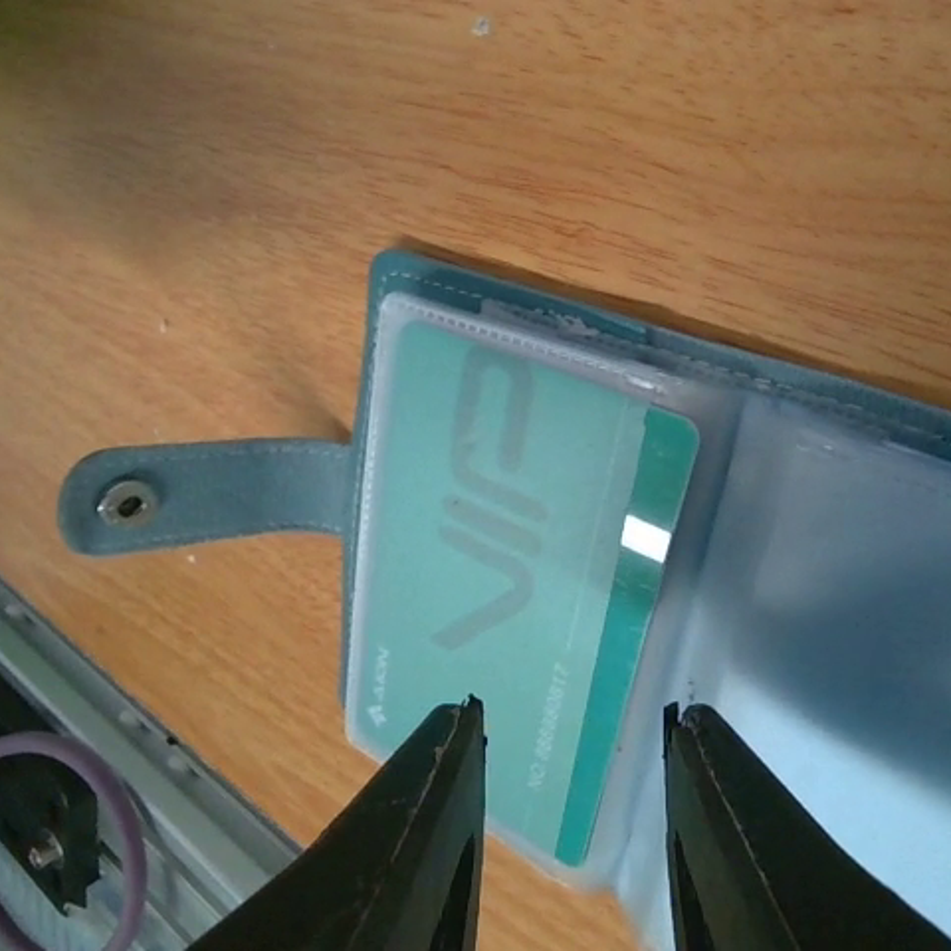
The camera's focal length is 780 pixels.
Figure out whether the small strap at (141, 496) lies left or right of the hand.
Left
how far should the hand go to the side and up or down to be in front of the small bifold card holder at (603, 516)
Right: 4 mm and up: 15 mm
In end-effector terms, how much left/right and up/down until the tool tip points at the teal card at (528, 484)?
Left: 7 mm and up: 17 mm
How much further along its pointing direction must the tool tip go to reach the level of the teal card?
37 mm
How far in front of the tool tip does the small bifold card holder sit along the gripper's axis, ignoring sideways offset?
30 mm
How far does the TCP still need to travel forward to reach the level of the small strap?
53 mm
